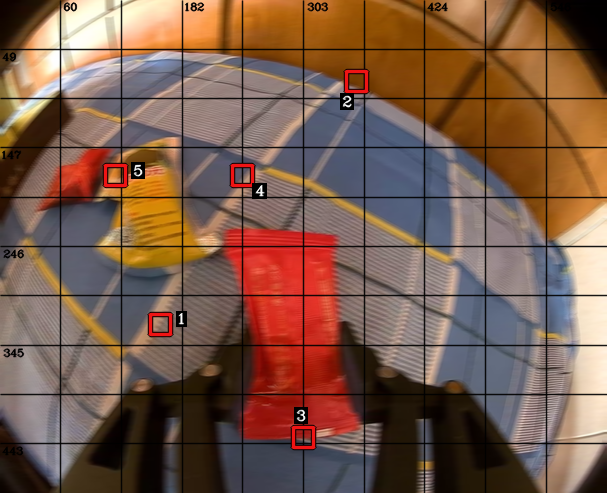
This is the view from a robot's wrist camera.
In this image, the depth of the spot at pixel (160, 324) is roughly 10.7 centimeters.
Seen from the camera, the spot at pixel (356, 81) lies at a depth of 26.0 centimeters.
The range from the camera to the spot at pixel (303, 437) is 9.3 centimeters.
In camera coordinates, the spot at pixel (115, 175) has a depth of 11.2 centimeters.
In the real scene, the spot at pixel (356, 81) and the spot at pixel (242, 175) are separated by 26.5 centimeters, point to point.
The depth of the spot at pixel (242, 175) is 15.4 centimeters.
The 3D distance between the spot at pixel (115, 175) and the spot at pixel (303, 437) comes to 19.3 centimeters.
